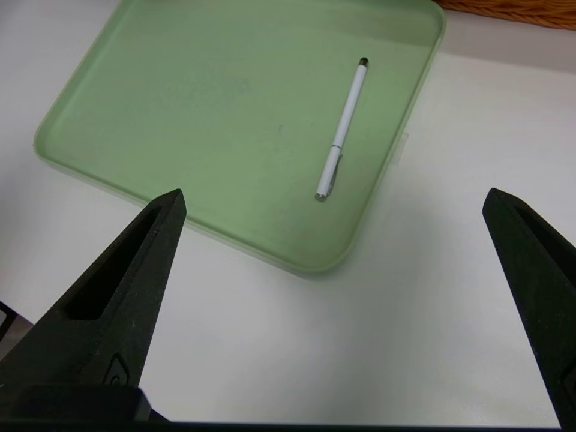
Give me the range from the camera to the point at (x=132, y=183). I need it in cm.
38.5 centimeters
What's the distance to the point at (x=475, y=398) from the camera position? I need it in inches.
9.5 inches
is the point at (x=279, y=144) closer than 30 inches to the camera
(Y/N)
Y
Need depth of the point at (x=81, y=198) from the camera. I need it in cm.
40.2 centimeters
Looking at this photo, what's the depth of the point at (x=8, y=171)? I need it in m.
0.451 meters
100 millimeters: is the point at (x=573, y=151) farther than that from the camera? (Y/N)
Y
